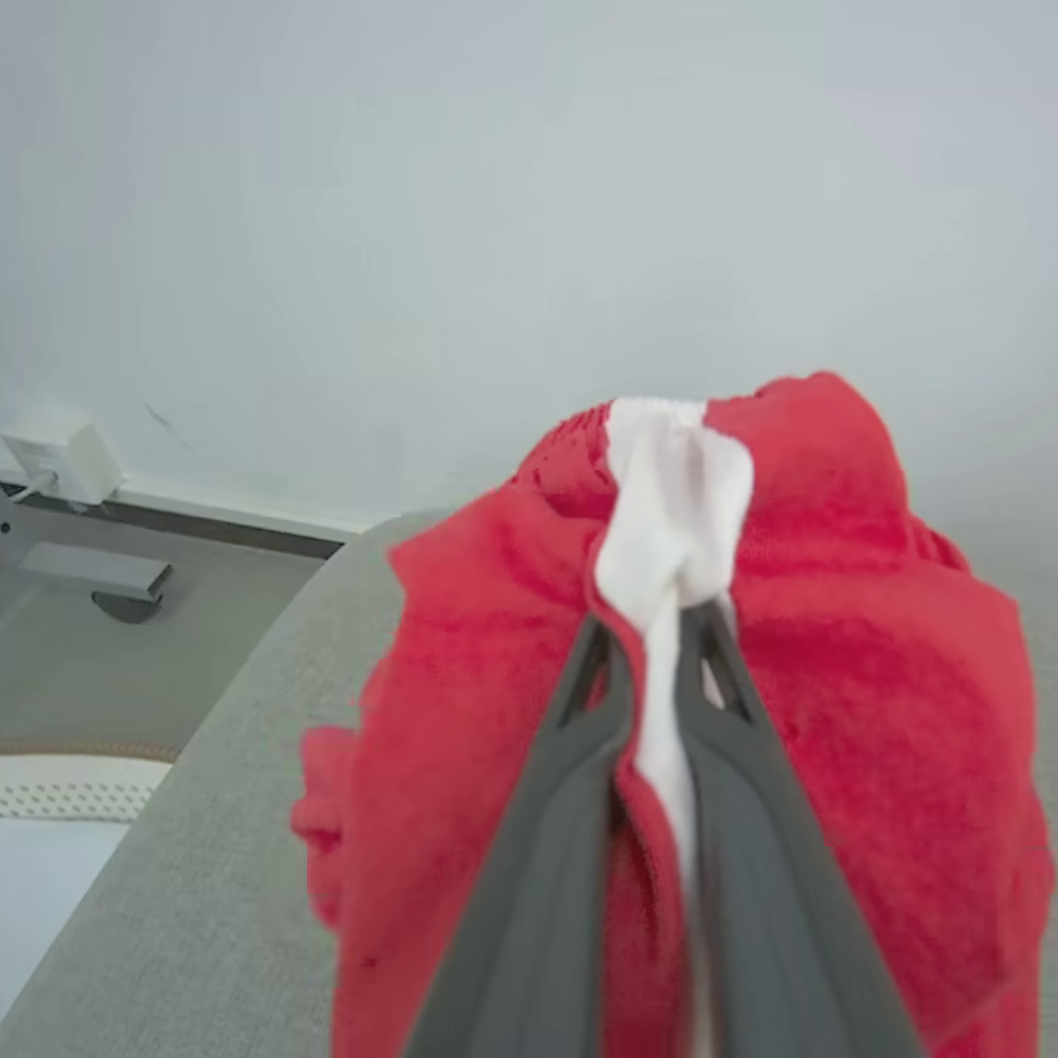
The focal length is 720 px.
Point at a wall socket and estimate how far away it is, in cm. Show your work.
Position in the image: (58, 445)
Opposite edges: (40, 421), (94, 503)
Span in pixels = √((94 − 40)² + (503 − 421)²) = 98 px
Physical span ≈ 10.0 cm
Distance from the camera = focal length × physical span / span in pixels = 720 × 10.0 / 98 = 73.5 cm
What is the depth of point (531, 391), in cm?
62.0
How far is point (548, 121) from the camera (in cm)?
46.3
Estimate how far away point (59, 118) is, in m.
0.521
